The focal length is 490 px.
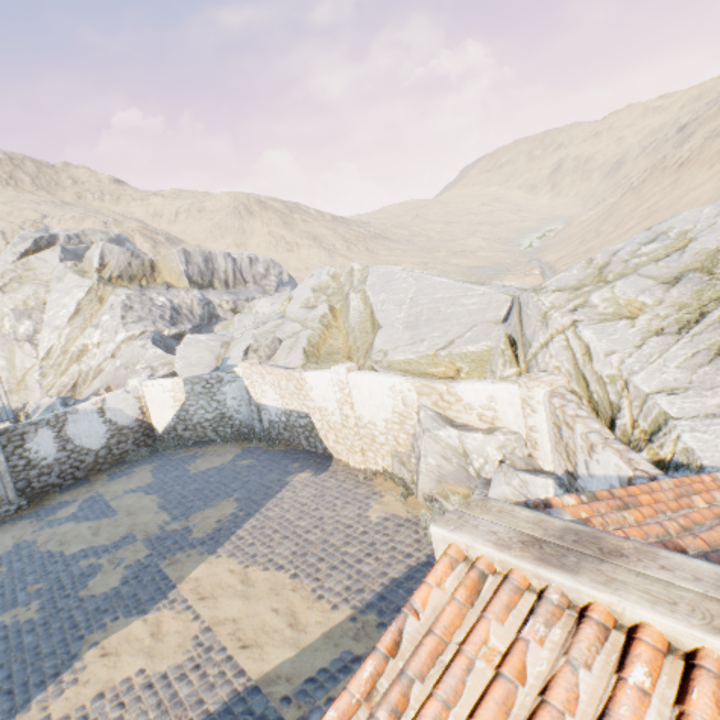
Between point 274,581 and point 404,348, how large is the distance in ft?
29.9

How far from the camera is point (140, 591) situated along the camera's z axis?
1070 centimetres

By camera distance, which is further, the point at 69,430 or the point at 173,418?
the point at 173,418

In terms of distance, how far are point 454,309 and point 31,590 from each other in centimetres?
1504

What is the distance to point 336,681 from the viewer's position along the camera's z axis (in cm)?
760

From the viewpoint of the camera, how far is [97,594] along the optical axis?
1085 centimetres

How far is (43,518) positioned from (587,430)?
16953 millimetres

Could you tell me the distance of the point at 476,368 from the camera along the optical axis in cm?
1498

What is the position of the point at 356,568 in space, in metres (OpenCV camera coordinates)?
(-0.13, 4.35, 10.30)

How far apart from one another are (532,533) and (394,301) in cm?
1848

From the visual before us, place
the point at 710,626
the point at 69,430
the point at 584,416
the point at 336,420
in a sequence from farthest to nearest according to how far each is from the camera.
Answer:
1. the point at 69,430
2. the point at 336,420
3. the point at 584,416
4. the point at 710,626

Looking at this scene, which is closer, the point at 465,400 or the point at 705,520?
the point at 705,520

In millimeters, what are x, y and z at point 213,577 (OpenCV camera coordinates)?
(-3337, 4902, 10777)

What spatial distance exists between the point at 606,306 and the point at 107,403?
18.8 m

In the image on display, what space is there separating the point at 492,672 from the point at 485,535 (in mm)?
671

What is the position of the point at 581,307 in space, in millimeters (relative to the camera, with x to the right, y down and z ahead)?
(4723, -1148, 11073)

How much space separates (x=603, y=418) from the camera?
9.36 m

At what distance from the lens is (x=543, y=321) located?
38.5ft

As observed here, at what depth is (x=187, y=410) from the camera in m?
21.2

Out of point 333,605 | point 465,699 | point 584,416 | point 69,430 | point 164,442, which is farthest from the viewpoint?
point 164,442

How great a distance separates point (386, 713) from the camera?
2163 millimetres

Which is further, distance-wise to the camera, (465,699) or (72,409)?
(72,409)

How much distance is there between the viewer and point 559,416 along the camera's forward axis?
29.0 ft
